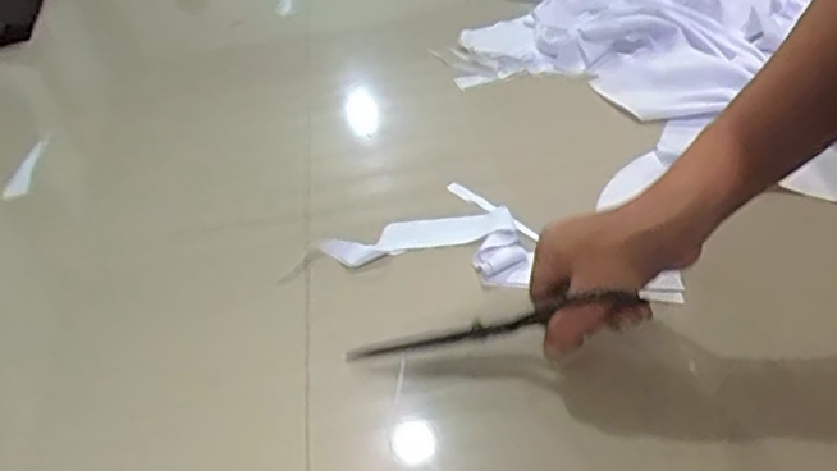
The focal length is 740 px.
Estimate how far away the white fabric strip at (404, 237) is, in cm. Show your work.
Edges: (323, 253), (510, 213)
Physical size ~ 17.3 cm
Size in pixels = sqrt((510 - 323)**2 + (253 - 213)**2) = 191 px
Distance from the camera = focal length * physical size / size in pixels = 740 * 17.3 / 191 = 67.0 cm
